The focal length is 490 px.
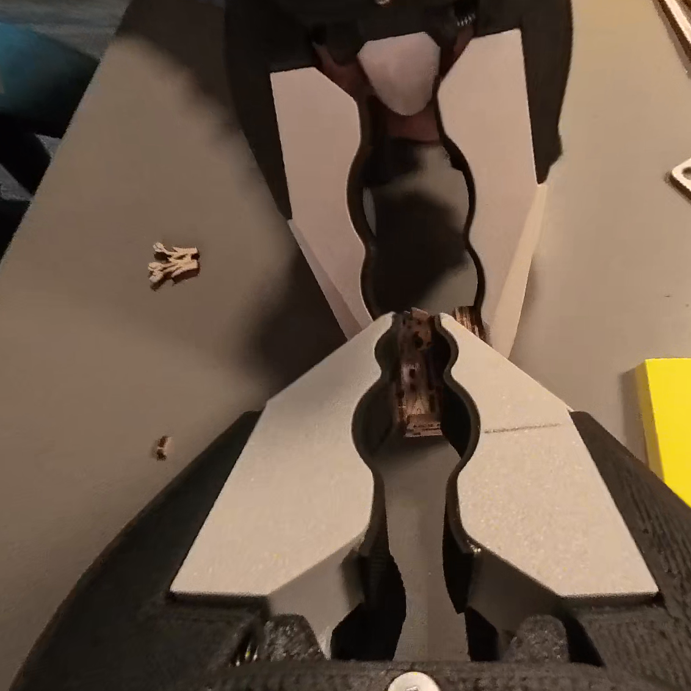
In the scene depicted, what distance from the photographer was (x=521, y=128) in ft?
0.44

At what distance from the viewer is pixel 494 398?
95 mm

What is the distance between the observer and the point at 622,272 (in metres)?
0.18

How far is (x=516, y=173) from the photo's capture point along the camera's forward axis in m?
0.14

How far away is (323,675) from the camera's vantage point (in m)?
0.05

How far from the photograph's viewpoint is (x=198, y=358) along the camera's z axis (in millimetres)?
196

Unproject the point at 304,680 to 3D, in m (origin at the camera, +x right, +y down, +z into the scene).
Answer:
(-0.004, 0.036, 0.052)

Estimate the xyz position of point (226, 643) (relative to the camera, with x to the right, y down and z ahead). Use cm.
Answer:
(-1.3, 3.6, 6.1)

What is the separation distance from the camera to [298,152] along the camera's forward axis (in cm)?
15.3

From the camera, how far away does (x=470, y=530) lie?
2.74 inches

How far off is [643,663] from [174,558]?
2.44 inches

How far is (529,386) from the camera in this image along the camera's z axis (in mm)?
98

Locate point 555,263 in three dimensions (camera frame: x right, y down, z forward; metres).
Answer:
(0.086, -0.033, 0.189)
